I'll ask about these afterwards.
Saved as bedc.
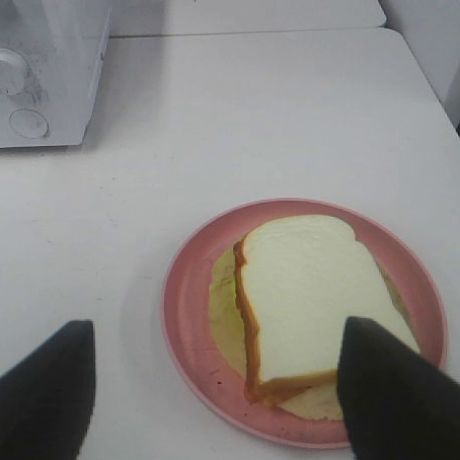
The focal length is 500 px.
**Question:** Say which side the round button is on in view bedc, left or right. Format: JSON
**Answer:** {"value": "left"}

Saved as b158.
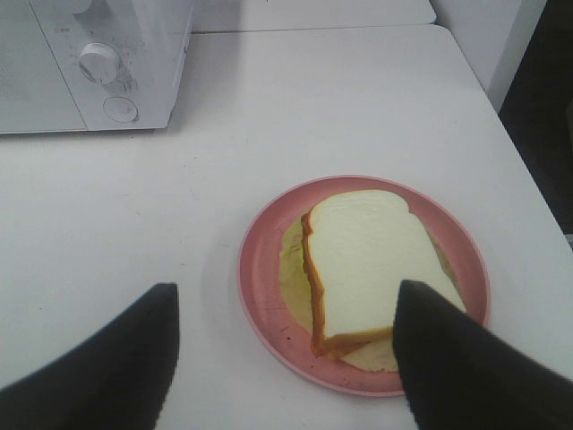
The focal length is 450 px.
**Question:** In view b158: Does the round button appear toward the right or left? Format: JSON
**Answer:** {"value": "left"}

